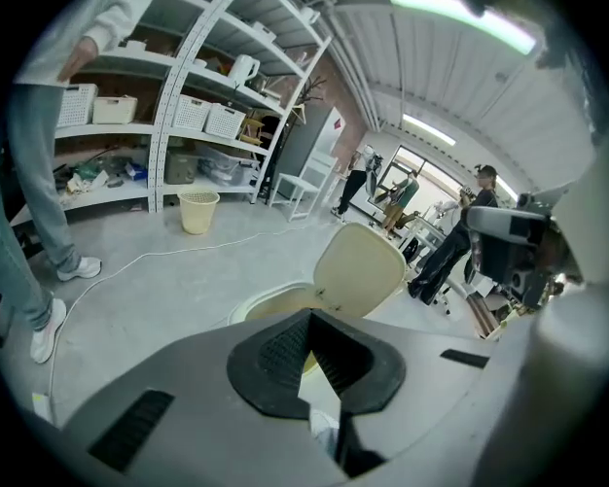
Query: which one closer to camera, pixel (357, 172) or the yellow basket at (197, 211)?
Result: yellow basket at (197, 211)
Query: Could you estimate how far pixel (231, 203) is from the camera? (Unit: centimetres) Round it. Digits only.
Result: 145
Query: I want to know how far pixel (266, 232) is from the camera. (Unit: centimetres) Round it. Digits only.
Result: 131
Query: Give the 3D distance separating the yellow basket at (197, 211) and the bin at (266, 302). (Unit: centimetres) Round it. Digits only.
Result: 79
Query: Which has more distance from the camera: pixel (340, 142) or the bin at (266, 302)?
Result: pixel (340, 142)
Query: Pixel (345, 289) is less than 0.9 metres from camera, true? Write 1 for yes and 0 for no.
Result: 1
